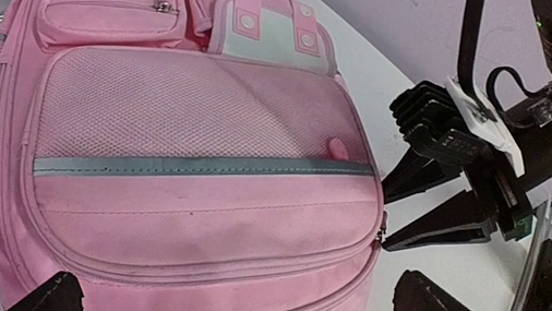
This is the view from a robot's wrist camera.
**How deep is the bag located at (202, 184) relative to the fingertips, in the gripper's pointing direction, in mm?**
87 mm

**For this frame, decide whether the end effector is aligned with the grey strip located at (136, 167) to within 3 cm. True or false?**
False

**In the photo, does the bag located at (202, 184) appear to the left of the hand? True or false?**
True

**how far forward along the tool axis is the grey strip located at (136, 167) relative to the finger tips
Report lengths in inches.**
3.4 in

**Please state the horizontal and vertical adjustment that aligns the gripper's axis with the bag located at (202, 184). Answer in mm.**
21 mm left / 28 mm down

